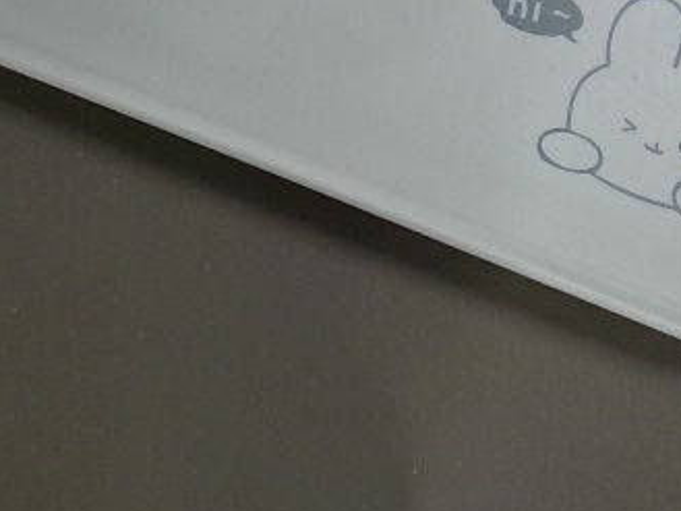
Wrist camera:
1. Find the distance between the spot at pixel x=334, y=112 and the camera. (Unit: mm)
around 278 mm
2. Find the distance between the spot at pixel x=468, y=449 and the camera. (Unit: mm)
around 267 mm
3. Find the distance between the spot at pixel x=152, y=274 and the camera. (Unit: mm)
around 269 mm
